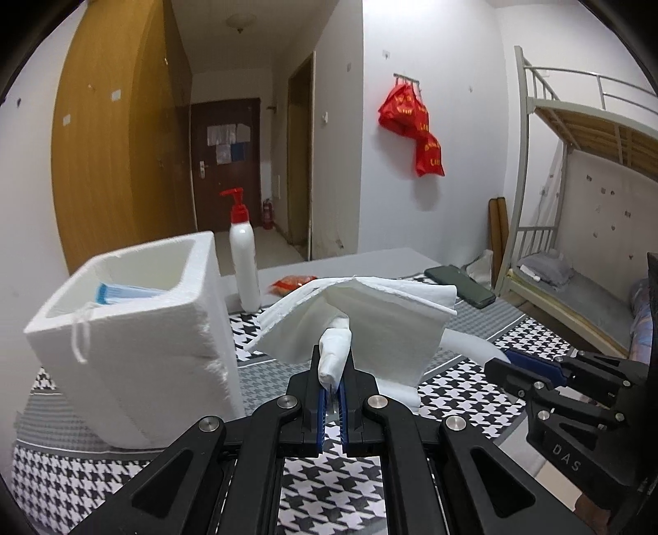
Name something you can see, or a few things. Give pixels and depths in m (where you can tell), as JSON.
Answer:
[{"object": "white foam box", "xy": [136, 329], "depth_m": 0.122}, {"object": "blue face mask", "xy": [123, 291], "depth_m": 0.144}, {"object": "bunk bed", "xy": [563, 298]}, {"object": "folded white tissue", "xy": [370, 325], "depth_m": 0.121}]

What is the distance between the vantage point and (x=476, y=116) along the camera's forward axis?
4.599 ft

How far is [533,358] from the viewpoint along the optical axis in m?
0.13

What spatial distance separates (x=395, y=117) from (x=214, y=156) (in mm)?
2922

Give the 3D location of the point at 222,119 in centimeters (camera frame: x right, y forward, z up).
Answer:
(-154.9, 279.1, 237.0)

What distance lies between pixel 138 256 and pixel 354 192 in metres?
1.35

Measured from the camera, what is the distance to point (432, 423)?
0.07 metres

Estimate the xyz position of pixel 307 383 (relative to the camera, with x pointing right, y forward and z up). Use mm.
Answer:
(-9, 89, -36)

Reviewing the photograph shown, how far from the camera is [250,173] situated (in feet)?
10.93

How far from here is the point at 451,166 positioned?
1.51m

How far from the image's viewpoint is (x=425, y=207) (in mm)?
1575

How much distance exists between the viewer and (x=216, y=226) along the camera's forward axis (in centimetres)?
347.2

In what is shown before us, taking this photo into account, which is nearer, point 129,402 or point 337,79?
point 129,402

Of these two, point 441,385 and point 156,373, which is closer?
point 156,373

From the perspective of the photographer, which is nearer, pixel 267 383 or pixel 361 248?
pixel 267 383

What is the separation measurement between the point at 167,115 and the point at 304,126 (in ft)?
4.64

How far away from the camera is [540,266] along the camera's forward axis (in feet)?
3.78

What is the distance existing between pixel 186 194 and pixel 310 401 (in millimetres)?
3315
